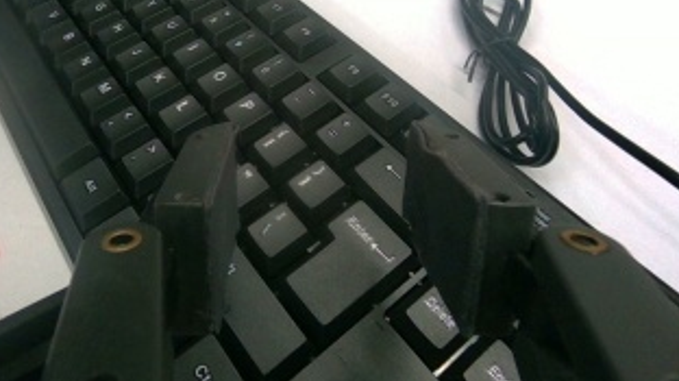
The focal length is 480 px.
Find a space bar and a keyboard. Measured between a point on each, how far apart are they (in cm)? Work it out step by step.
Space bar: at (68, 149), depth ≈ 16.5 cm
Keyboard: at (140, 42), depth ≈ 19.5 cm
Difference in the image plane ≈ 4.6 cm
Depth difference = 19.5 − 16.5 = 3.0 cm
Total distance = √(difference in the image plane² + depth difference²) = √(4.6² + 3.0²) = 5.5 cm
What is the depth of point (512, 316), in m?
0.075
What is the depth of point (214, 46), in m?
0.194
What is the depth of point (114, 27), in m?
0.200
